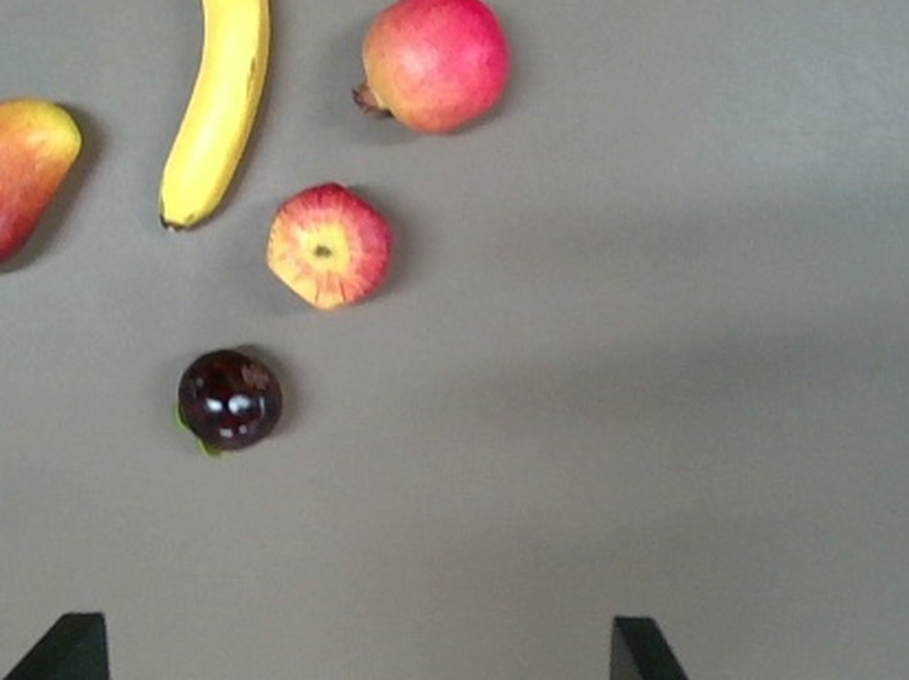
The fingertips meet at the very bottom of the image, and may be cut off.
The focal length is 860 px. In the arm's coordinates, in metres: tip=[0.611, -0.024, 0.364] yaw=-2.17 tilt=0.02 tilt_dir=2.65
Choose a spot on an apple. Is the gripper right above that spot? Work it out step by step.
Apple: at (329, 245)
Going straight down, the gripper lands at: (394, 373)
Offset right in the picture ≈ -0.032 m
Offset up in the picture ≈ 0.080 m
Picture right, in the arm's axes = (cos(yaw), sin(yaw)) = (cos(-2.17), sin(-2.17)) = (-0.564, -0.826)
Picture up, in the arm's axes = (-sin(yaw), cos(yaw)) = (0.826, -0.564)
Move = offset right × picture right + offset up × picture up = -0.032 × (-0.564, -0.826) + 0.080 × (0.826, -0.564) = (0.084, -0.019) m
Target = tip + move = (0.611, -0.024) + (0.084, -0.019) = (0.695, -0.043) m
Distance to move = √(0.084² + (-0.019)²) = 0.086 m
Lined up (within 0.02 m)? 0.086 ≥ 0.02, so no
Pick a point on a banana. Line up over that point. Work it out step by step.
Banana: at (216, 53)
Going straight down, the gripper lands at: (394, 373)
Offset right in the picture ≈ -0.092 m
Offset up in the picture ≈ 0.186 m
Picture right, in the arm's axes = (cos(yaw), sin(yaw)) = (cos(-2.17), sin(-2.17)) = (-0.564, -0.826)
Picture up, in the arm's axes = (-sin(yaw), cos(yaw)) = (0.826, -0.564)
Move = offset right × picture right + offset up × picture up = -0.092 × (-0.564, -0.826) + 0.186 × (0.826, -0.564) = (0.206, -0.029) m
Target = tip + move = (0.611, -0.024) + (0.206, -0.029) = (0.817, -0.053) m
Distance to move = √(0.206² + (-0.029)²) = 0.208 m
Lined up before moving (within 0.02 m)? 0.208 ≥ 0.02, so no
